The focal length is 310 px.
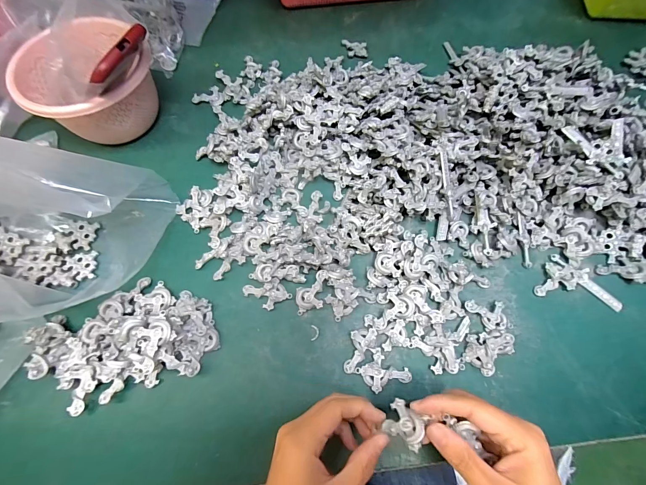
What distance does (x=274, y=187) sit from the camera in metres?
0.383

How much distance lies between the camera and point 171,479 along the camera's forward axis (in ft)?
0.905

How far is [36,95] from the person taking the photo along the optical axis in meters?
0.371

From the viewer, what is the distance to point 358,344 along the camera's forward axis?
30.6cm

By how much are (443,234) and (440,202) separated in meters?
0.036

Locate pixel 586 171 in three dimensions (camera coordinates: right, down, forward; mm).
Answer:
(296, -80, 353)

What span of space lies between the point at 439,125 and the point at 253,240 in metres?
0.253

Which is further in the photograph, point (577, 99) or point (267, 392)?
point (577, 99)

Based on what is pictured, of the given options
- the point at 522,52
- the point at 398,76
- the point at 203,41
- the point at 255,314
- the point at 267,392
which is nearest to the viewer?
the point at 267,392

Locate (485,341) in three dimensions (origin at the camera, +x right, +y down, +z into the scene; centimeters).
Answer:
(15.6, 9.5, 30.1)

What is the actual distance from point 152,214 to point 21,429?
23.2 cm

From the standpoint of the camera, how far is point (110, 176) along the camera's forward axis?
1.116ft

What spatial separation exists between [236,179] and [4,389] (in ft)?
0.989

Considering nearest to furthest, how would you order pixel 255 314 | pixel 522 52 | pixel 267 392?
pixel 267 392 → pixel 255 314 → pixel 522 52

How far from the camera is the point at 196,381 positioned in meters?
0.304

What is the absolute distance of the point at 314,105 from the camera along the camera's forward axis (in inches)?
15.28

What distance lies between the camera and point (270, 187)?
1.245ft

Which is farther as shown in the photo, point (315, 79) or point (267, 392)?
point (315, 79)

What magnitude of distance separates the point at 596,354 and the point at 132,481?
0.445 metres

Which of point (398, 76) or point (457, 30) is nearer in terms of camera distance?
point (398, 76)

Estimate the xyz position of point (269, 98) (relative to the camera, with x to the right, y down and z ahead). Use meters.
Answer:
(-0.067, -0.181, 0.395)

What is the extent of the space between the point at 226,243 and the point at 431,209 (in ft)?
0.750

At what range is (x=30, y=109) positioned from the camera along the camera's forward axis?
12.87 inches
